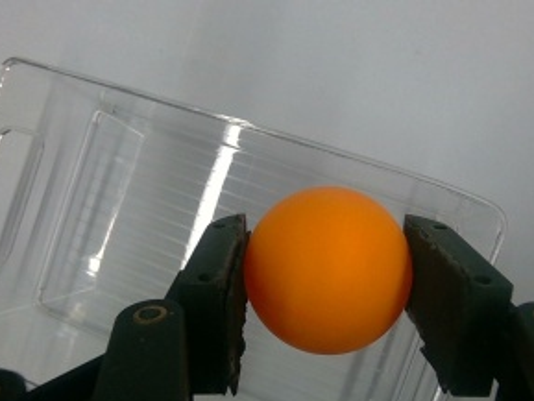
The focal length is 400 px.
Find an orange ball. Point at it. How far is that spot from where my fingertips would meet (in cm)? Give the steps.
Where the fingertips would meet: at (324, 248), depth ≈ 11.4 cm
Orange ball: at (326, 259), depth ≈ 7.6 cm
Ahead = object depth - fingertip depth = 7.6 - 11.4 = -3.8 cm
Right of the fingertips ≈ -0.3 cm
Down from the fingertips ≈ 0.0 cm
Distance = √(ahead² + right² + down²) = √((-3.8)² + (-0.3)² + 0.0²) = 3.8 cm
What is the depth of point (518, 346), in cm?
6.1
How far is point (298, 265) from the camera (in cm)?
7.7
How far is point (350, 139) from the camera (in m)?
0.258
